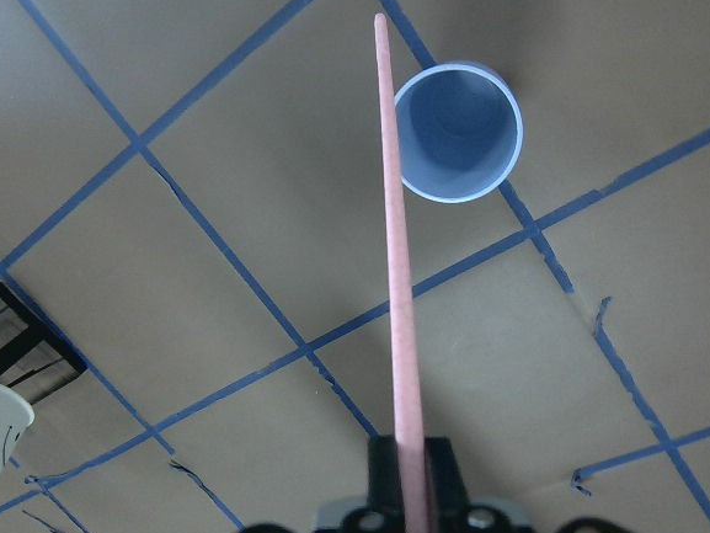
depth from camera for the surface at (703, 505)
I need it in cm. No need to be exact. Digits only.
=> 52
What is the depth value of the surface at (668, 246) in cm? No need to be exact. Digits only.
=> 42
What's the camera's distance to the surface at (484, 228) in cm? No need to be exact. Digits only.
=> 45
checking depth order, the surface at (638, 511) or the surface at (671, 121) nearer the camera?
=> surface at (671, 121)
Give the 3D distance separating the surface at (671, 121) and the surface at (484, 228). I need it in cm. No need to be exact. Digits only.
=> 15
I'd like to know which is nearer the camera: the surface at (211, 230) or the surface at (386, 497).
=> surface at (386, 497)
